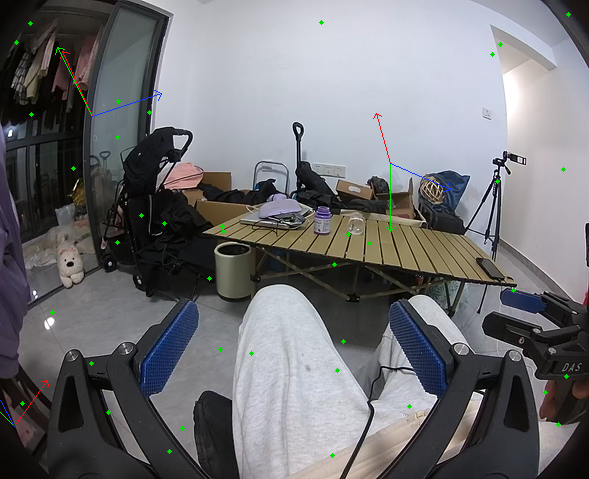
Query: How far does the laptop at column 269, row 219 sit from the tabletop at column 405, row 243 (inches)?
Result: 21.5in
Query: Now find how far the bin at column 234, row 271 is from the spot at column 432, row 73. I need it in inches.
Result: 76.6in
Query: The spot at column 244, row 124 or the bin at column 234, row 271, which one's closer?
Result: the bin at column 234, row 271
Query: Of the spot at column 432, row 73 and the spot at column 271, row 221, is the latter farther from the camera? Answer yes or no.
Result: no
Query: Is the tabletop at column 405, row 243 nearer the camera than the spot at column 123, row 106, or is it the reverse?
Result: the tabletop at column 405, row 243
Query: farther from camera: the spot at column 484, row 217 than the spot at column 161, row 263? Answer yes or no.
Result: yes
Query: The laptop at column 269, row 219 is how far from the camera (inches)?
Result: 35.5in
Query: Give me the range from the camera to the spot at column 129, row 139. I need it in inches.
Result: 54.8in
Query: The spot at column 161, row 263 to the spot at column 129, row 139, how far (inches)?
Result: 48.3in
